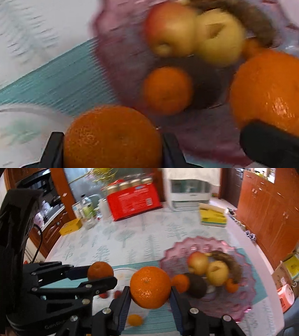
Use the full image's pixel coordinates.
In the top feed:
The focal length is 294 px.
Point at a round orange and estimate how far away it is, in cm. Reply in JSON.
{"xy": [112, 153], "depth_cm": 9.5}
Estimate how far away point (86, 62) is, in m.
0.349
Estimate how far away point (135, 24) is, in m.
0.346
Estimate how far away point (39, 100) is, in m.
0.315
